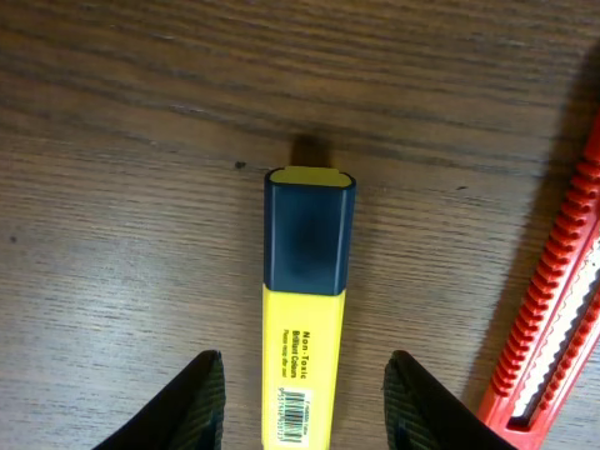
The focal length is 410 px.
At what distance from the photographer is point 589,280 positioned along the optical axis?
0.117 metres

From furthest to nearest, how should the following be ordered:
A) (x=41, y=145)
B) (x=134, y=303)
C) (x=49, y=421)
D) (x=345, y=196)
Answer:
(x=49, y=421)
(x=134, y=303)
(x=41, y=145)
(x=345, y=196)

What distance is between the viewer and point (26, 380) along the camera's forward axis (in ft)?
0.543

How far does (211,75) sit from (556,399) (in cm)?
15.2

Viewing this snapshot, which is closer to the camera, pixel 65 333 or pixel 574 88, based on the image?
pixel 574 88

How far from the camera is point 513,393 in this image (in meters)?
0.137

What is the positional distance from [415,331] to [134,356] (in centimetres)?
10.5

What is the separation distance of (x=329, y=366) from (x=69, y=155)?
0.340 ft

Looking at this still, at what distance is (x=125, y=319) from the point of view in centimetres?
14.8

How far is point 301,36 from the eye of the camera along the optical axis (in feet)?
0.345

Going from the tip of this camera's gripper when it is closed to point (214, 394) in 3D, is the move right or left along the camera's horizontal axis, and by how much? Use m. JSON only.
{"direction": "left", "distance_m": 0.020}

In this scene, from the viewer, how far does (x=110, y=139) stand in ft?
0.397

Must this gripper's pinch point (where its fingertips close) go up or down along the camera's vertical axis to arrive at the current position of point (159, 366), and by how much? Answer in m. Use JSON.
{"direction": "down", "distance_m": 0.021}

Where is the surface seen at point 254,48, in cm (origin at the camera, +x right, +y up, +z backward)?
(-1.2, 4.7, -10.7)

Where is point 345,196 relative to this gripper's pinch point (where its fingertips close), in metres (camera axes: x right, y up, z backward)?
(0.010, 0.041, -0.008)

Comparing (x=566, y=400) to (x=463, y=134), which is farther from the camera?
(x=566, y=400)

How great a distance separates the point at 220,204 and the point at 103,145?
39 mm

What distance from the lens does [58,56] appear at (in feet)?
0.370

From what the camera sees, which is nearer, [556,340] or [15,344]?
[556,340]

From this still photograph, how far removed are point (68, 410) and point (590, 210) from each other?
0.670 ft

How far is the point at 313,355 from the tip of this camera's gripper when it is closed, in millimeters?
33

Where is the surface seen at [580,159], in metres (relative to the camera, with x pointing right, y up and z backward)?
(0.078, 0.018, -0.110)

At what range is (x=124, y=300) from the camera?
14.5 cm

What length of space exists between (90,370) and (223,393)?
0.091m

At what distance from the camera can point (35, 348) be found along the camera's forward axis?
158 mm

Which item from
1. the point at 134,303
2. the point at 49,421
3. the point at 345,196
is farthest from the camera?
the point at 49,421

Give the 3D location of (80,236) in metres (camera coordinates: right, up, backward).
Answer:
(-0.073, -0.004, -0.136)
